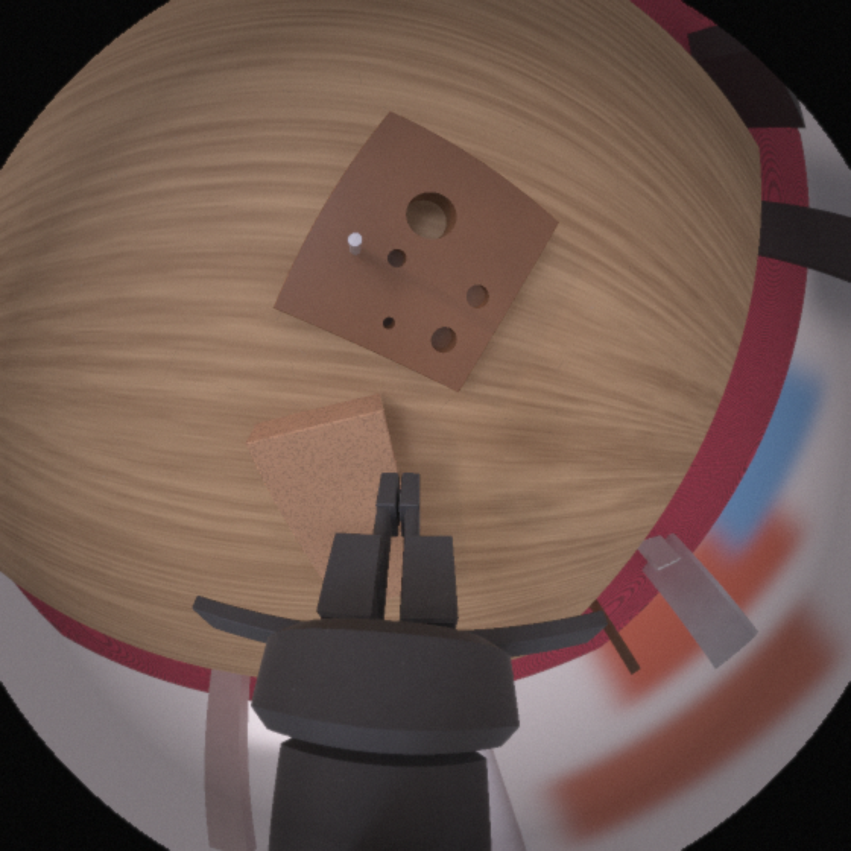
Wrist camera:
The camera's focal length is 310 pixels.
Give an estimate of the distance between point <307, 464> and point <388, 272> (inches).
4 inches

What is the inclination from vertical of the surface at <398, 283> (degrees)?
90 degrees

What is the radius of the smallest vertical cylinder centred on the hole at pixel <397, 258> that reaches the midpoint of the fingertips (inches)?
4 inches

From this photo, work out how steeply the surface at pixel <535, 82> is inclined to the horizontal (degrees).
0 degrees

